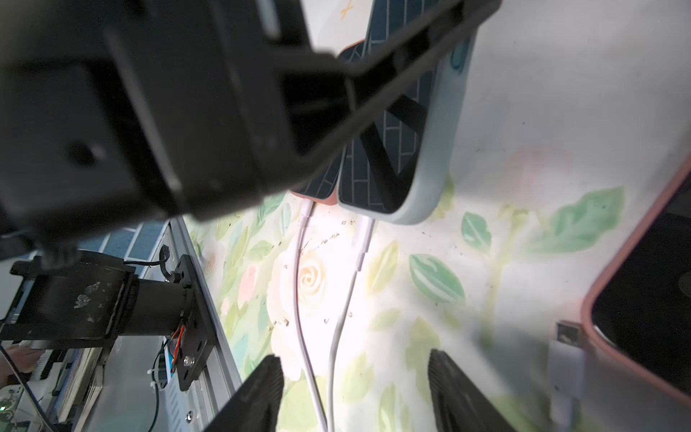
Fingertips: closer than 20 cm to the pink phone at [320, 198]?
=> Yep
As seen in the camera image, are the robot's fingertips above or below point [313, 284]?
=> Below
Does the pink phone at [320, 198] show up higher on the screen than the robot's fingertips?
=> Yep
